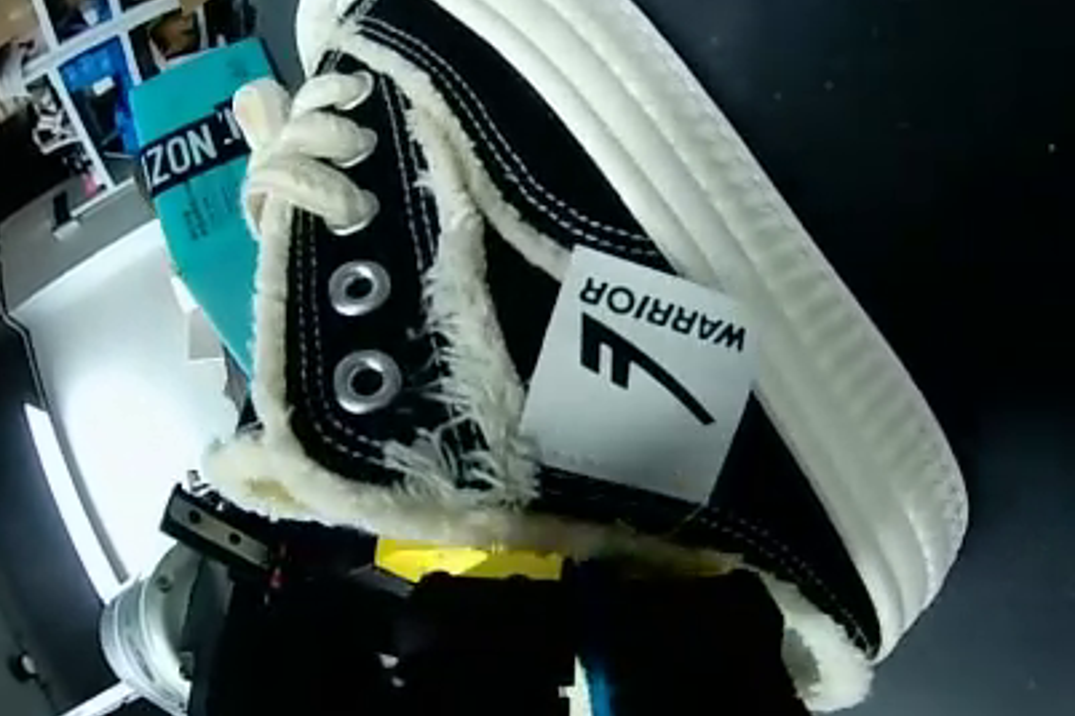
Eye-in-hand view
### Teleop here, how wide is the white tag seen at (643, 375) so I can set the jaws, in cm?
3.6 centimetres

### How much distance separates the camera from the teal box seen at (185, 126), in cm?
37.9 centimetres

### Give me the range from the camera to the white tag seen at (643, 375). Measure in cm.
9.3 centimetres

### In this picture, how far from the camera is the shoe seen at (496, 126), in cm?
10.8 centimetres

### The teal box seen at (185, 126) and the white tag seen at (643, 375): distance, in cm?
48.2 centimetres

